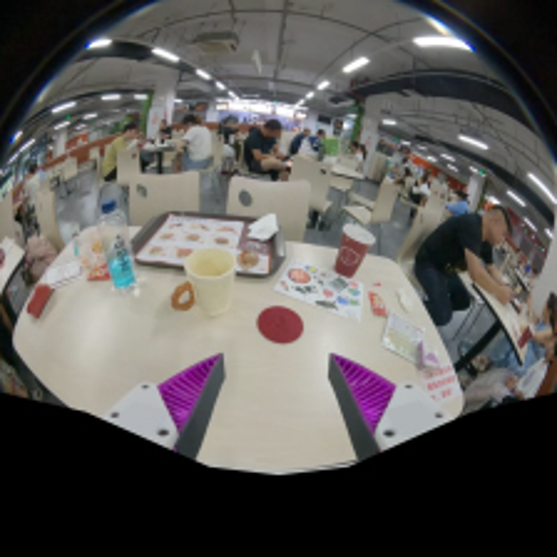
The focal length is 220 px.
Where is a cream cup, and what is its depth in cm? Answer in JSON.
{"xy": [210, 279], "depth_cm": 33.0}
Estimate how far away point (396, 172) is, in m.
5.20
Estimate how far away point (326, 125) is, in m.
6.07
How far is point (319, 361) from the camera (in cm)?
36.3
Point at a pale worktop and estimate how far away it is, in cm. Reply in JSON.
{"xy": [274, 423], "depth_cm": 26.4}
